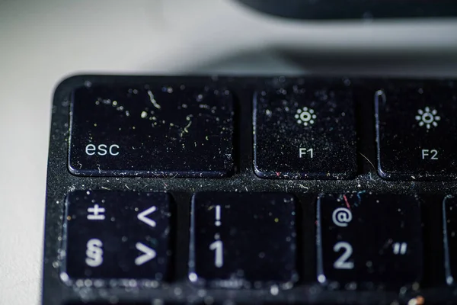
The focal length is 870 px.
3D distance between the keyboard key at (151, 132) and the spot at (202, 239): 2 centimeters
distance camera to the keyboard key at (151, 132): 13 centimeters
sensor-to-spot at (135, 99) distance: 14 centimeters
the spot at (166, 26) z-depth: 16 centimeters
